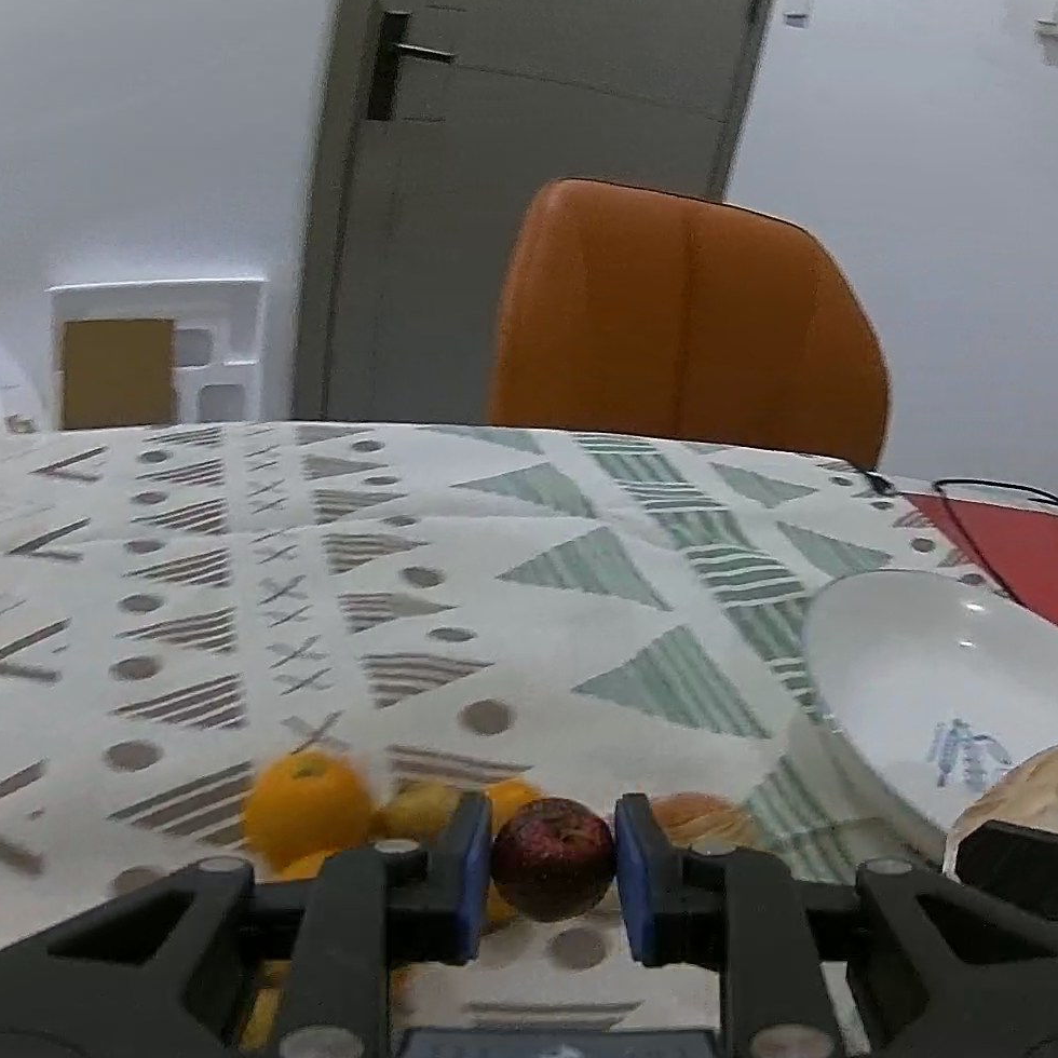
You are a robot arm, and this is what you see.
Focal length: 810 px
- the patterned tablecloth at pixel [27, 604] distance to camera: 0.29 m
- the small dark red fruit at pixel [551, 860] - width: 0.02 m
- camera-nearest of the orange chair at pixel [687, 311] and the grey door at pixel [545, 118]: the orange chair
